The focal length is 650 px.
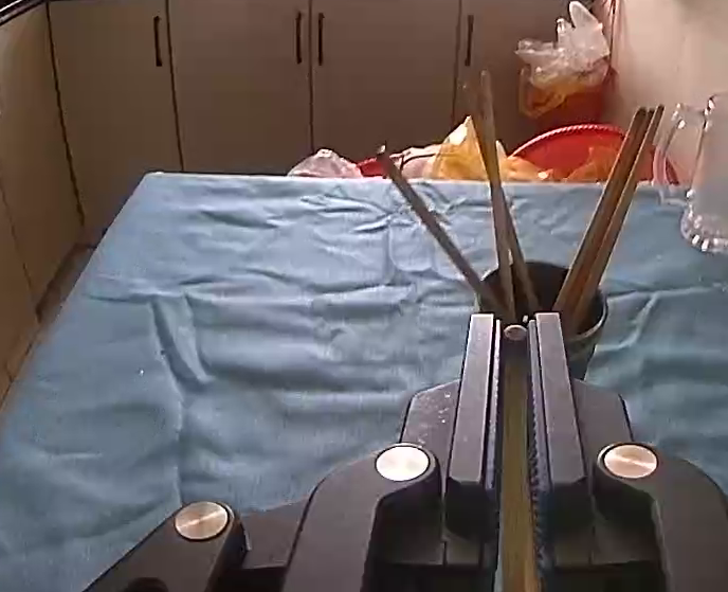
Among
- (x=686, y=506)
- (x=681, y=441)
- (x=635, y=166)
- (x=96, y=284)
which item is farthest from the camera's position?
(x=96, y=284)

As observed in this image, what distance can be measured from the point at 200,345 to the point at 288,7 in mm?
1204

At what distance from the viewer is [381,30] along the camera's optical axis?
4.922ft

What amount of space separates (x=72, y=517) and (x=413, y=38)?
1407mm

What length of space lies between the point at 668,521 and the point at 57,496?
41.1 centimetres

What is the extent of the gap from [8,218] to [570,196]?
132.2 centimetres

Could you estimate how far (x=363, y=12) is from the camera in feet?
4.834

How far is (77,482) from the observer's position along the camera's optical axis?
1.293ft

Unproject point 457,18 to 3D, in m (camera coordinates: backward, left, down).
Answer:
(-1.474, -0.215, -0.673)

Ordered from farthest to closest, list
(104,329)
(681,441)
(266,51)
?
(266,51) > (104,329) > (681,441)

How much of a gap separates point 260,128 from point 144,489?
1393 millimetres

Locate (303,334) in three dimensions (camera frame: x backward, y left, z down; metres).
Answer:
(-0.521, 0.049, 0.031)

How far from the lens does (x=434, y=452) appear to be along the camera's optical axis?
92mm

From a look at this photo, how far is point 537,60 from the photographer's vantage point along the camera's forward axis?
1.343m

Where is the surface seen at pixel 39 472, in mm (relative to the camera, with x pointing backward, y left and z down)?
(-396, 225, 128)

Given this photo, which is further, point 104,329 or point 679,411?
point 104,329

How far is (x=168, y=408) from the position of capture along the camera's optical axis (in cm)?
45.4

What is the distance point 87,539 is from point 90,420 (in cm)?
10.0

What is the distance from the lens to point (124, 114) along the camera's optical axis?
64.85 inches

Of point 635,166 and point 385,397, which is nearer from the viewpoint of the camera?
point 635,166

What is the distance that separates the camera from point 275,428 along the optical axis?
17.46 inches

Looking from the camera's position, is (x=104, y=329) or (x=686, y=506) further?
(x=104, y=329)

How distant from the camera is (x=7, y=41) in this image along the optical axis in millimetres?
1304
